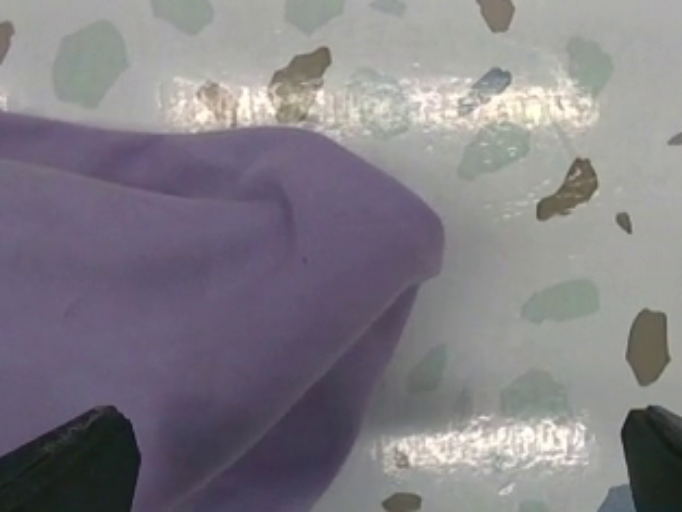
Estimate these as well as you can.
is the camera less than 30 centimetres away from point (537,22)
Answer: yes
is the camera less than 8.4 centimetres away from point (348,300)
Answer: no
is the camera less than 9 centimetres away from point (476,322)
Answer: no
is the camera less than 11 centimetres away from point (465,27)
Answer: no
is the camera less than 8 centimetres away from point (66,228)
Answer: no
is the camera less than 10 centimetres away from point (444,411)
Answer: no
